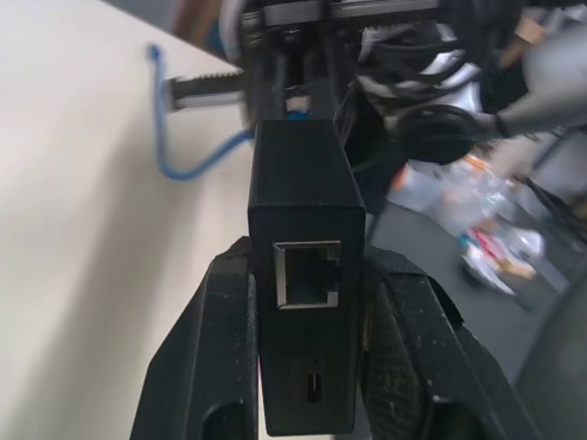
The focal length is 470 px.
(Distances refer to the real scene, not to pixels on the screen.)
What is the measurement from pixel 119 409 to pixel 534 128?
1.040 feet

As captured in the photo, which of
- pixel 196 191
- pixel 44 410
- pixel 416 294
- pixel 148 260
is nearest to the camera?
pixel 416 294

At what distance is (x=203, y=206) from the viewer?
0.329 meters

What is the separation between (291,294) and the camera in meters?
0.083

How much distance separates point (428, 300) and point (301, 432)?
1.83 inches

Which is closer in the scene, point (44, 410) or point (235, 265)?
point (235, 265)

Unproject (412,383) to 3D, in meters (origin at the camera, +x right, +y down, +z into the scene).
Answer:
(0.015, 0.021, 0.062)

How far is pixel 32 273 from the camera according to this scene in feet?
0.713

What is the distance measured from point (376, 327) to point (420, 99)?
0.281 meters

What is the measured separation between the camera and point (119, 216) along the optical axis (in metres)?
0.278

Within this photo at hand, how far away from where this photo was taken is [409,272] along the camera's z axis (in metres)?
0.078

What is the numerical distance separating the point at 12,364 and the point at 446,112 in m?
0.303

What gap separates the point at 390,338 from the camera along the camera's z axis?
70 millimetres

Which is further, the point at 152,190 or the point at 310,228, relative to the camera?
the point at 152,190

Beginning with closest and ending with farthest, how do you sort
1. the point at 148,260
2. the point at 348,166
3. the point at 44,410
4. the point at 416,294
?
1. the point at 416,294
2. the point at 348,166
3. the point at 44,410
4. the point at 148,260

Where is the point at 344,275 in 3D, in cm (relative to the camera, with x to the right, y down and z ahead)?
(0.9, 1.0, 8.2)

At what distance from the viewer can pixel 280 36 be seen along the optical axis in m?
0.173

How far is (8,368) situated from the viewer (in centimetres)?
18.0

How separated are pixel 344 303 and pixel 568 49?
313 mm

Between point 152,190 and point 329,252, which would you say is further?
point 152,190

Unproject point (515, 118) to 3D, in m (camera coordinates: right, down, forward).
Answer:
(0.154, -0.071, 0.334)

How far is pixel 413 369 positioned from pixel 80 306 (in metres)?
0.197

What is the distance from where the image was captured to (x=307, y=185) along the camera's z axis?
0.087 meters
